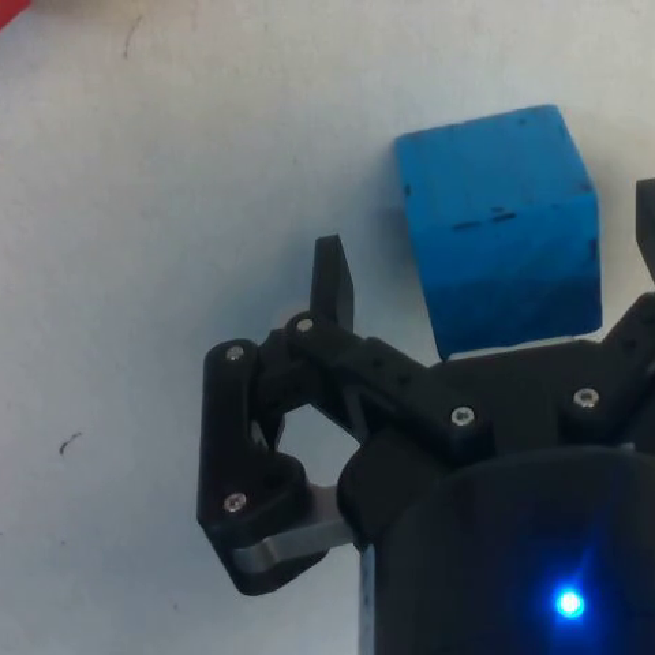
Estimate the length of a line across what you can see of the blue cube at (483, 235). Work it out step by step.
Real size ~ 4.7 cm
Edges: (415, 249), (596, 212)
Apparent size = sqrt((596 - 415)**2 + (249 - 212)**2) = 185 px
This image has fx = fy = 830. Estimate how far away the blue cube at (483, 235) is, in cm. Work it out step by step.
Depth = focal length * real size / apparent size = 830 * 4.7 / 185 = 21.1 cm
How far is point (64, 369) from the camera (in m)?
0.307
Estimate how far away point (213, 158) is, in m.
0.253
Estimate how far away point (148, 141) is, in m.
0.248
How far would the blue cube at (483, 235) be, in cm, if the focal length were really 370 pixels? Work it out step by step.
Depth = focal length * real size / apparent size = 370 * 4.7 / 185 = 9.4 cm
